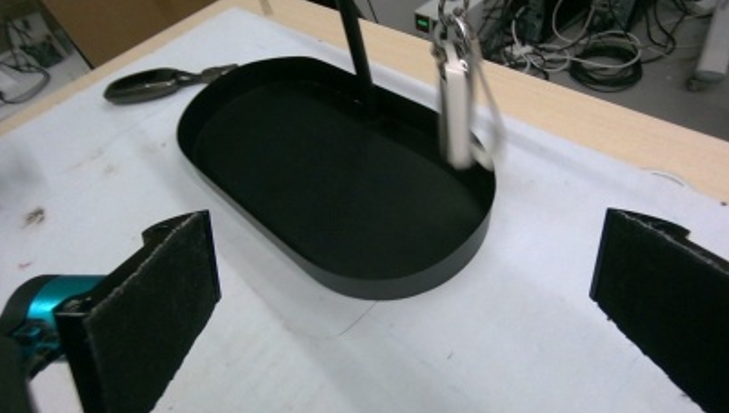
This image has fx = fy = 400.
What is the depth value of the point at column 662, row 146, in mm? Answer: about 313mm
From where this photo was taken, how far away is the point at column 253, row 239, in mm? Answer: about 295mm
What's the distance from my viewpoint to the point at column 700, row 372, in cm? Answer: about 7.0cm
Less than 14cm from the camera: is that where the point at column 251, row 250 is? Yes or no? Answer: no
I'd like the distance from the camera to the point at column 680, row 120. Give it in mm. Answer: about 1107mm
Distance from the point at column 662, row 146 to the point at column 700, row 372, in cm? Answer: about 31.1cm
